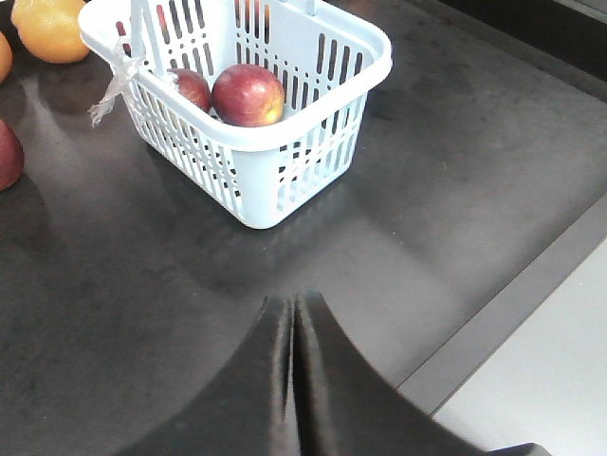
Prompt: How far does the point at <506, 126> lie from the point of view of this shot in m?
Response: 0.568m

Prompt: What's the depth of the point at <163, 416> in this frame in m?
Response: 0.353m

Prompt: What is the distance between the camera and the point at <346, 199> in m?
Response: 0.494m

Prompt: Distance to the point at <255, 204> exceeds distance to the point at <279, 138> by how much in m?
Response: 0.078m

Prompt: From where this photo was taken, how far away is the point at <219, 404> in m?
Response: 0.070m

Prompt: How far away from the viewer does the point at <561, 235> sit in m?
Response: 0.460m

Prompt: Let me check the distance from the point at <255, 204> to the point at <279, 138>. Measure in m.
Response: 0.095m

